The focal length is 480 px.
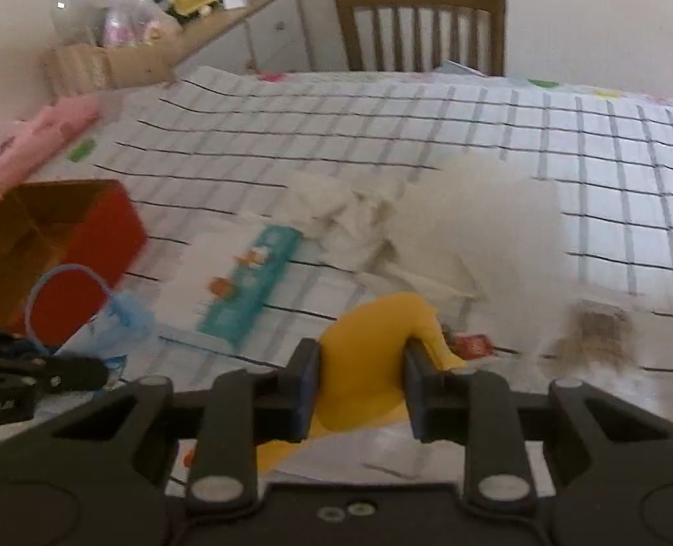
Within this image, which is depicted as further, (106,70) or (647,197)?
(106,70)

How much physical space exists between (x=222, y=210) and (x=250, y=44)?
0.724 meters

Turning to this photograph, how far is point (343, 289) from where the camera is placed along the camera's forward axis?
0.350m

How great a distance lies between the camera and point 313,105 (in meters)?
0.578

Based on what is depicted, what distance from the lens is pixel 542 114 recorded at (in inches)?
18.86

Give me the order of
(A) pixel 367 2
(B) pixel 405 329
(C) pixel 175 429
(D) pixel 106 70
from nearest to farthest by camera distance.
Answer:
(C) pixel 175 429 → (B) pixel 405 329 → (D) pixel 106 70 → (A) pixel 367 2

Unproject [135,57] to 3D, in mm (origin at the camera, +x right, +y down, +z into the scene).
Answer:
(-370, -381, 764)

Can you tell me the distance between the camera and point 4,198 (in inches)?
17.29

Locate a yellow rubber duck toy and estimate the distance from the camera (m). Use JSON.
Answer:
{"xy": [374, 346], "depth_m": 0.139}

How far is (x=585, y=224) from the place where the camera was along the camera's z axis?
0.351 metres

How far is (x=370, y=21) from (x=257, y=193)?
3.000ft

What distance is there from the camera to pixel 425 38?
112.8cm

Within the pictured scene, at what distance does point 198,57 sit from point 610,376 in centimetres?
87.9

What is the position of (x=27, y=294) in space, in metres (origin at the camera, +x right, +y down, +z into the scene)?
(-0.318, 0.028, 0.427)

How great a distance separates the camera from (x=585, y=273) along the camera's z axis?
317 millimetres

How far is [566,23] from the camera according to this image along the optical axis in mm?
1010

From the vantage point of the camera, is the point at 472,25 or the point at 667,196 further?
the point at 472,25

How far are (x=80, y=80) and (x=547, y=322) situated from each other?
36.25 inches
